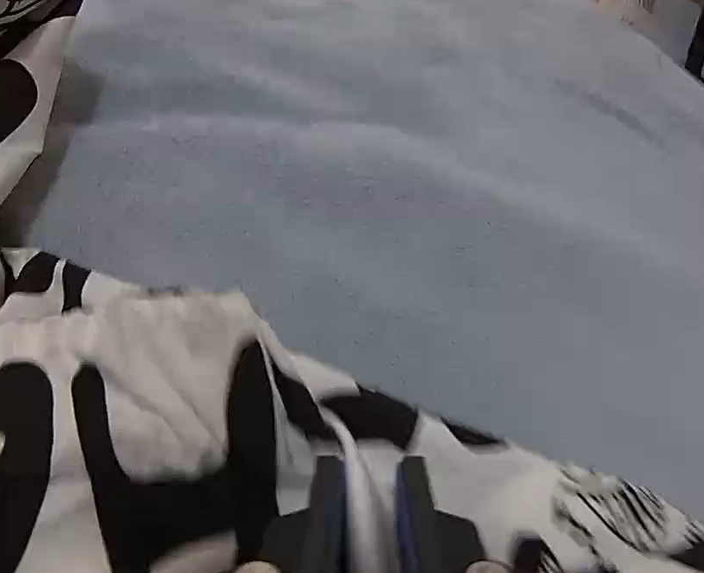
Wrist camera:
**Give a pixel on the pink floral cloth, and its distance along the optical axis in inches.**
I can't see the pink floral cloth here.

**Give a pixel on a blue bed, and its distance along the optical axis in inches.**
x=453, y=154, 8.4 inches

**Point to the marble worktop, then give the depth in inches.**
No marble worktop in view, so I can't say.

